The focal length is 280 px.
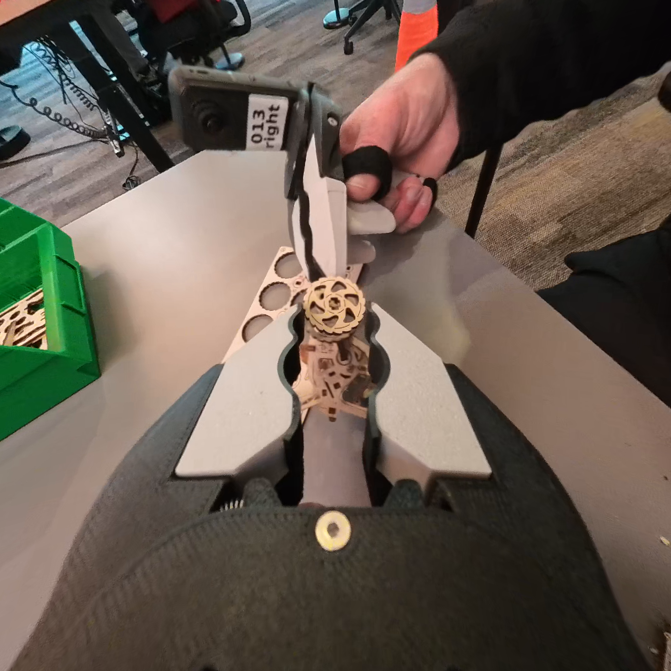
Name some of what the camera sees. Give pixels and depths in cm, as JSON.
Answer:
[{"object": "bench", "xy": [181, 225], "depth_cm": 35.0}]

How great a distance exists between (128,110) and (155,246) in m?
1.29

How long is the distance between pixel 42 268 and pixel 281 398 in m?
0.35

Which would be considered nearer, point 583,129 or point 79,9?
point 79,9

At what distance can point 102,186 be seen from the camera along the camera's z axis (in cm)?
181.0

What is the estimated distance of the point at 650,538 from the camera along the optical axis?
0.493 feet

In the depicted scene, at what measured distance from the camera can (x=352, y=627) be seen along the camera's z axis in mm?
39

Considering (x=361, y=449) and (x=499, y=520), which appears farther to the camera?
(x=361, y=449)

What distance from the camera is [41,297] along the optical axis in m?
0.33

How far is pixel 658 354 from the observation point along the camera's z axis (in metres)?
0.19

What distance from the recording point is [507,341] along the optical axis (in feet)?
0.69

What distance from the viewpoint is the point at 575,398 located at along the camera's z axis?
185 mm

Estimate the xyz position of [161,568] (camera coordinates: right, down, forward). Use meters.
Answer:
(-0.028, 0.037, 0.045)

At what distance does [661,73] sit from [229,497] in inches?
86.30

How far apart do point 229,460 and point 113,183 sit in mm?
2437

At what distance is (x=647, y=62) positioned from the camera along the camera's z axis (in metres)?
0.22

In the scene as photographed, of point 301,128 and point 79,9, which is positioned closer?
point 301,128

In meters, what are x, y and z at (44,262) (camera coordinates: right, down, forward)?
(-0.296, -0.075, 0.287)
